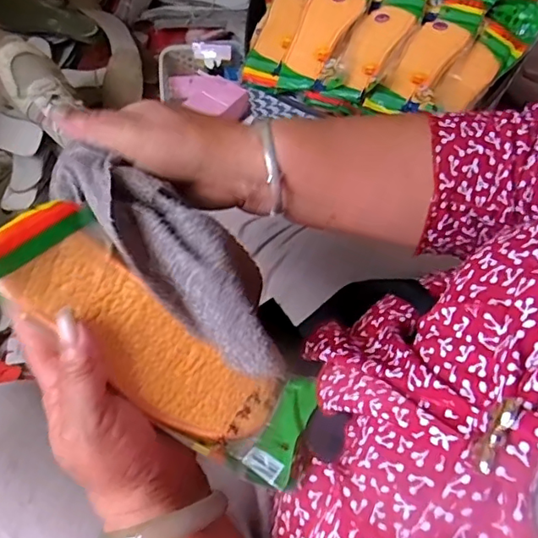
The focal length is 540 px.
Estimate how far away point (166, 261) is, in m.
0.295
